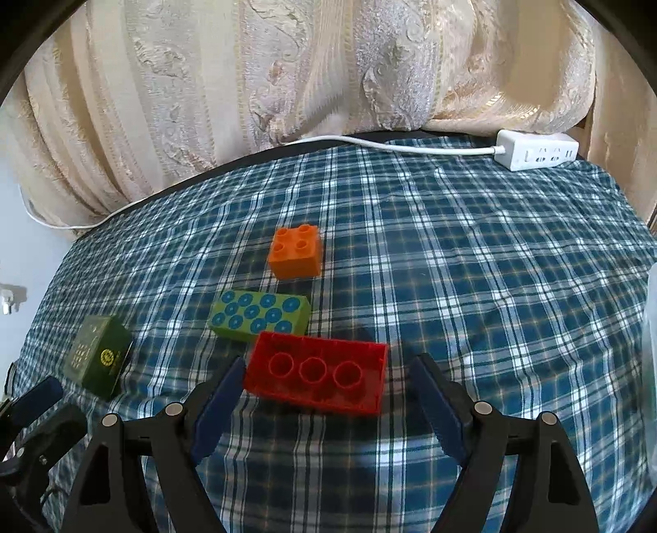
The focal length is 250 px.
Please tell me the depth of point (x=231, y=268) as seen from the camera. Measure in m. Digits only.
0.192

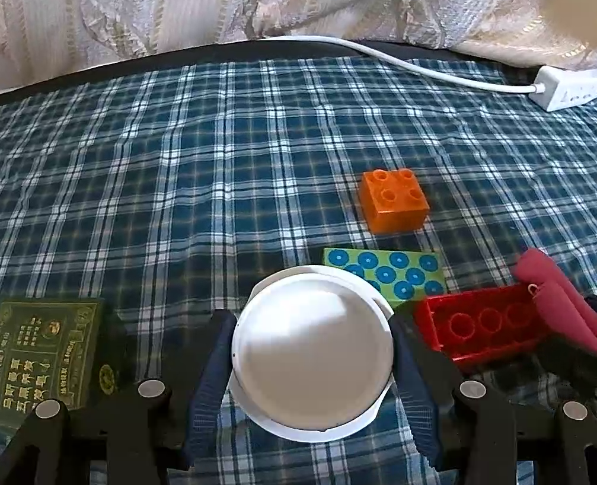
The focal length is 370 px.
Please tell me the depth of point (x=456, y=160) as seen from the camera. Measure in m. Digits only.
0.245

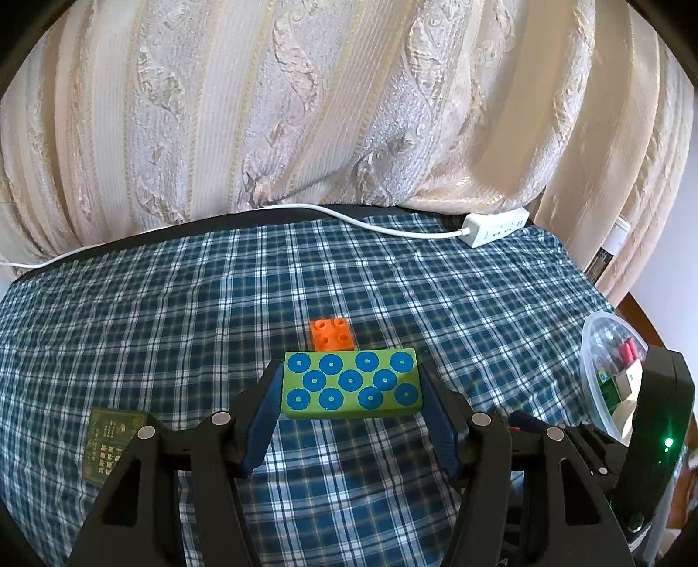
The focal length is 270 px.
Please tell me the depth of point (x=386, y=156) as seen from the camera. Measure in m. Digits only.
0.297

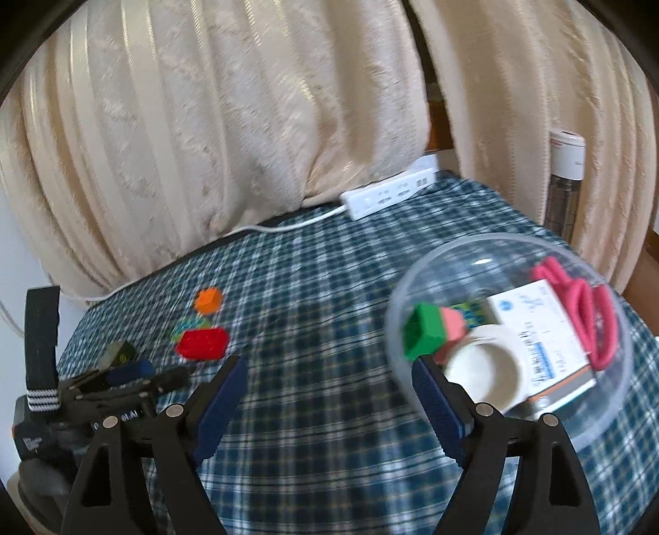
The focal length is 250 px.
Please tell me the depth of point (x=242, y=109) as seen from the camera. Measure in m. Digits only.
0.302

